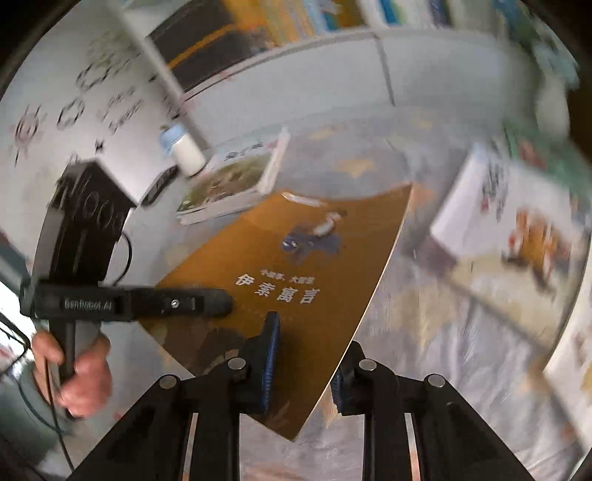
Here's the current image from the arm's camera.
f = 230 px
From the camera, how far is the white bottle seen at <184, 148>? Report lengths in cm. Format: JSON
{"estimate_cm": 42.5}
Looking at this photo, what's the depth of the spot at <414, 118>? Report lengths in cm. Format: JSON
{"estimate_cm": 30.3}
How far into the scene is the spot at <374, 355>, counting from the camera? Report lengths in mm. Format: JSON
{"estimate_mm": 151}
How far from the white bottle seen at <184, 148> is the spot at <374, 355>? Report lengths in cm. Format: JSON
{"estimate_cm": 52.5}
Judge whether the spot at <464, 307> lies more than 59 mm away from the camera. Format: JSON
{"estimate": true}
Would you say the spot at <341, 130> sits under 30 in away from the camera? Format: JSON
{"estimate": true}
